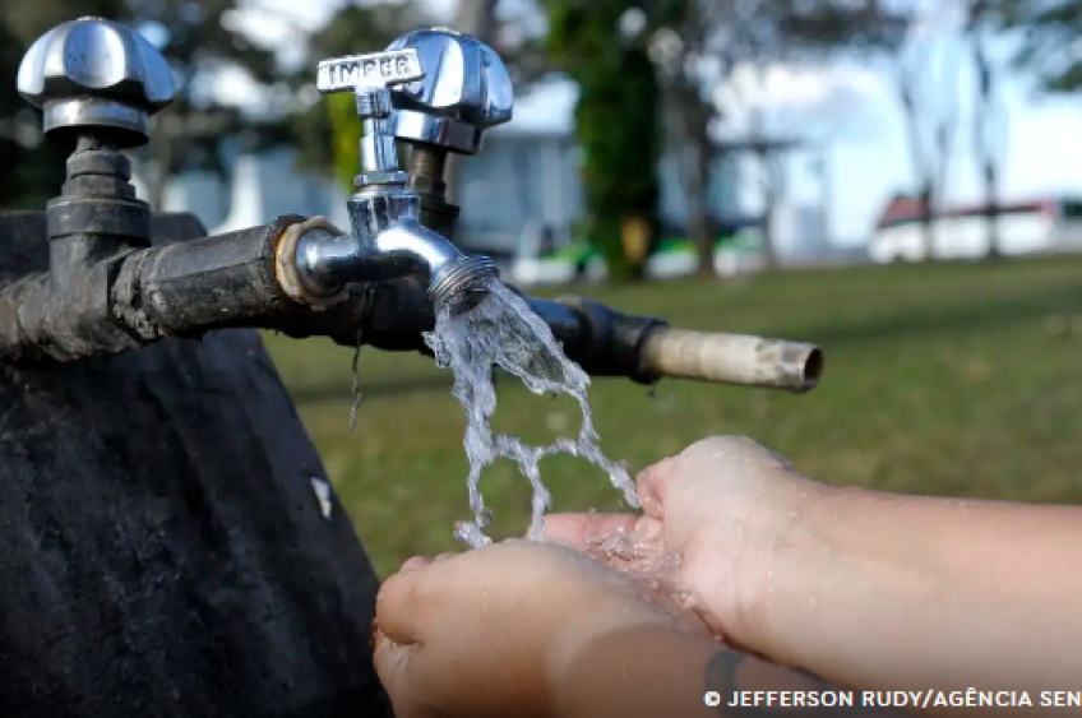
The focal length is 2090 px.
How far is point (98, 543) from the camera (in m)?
0.924
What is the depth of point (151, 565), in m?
0.937
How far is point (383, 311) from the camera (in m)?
0.931
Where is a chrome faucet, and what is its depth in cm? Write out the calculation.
Pixel: (382, 200)
Edges: (361, 55), (394, 277)
Apparent span = √((394 − 361)² + (277 − 55)²) = 224 px
Real span ≈ 8.7 cm
Depth = focal length × real span / apparent span = 2090 × 8.7 / 224 = 81.2 cm
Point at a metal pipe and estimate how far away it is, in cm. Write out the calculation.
Pixel: (733, 360)
Edges: (641, 351), (823, 369)
Apparent span = √((823 − 641)² + (369 − 351)²) = 183 px
Real span ≈ 9.0 cm
Depth = focal length × real span / apparent span = 2090 × 9.0 / 183 = 102.8 cm
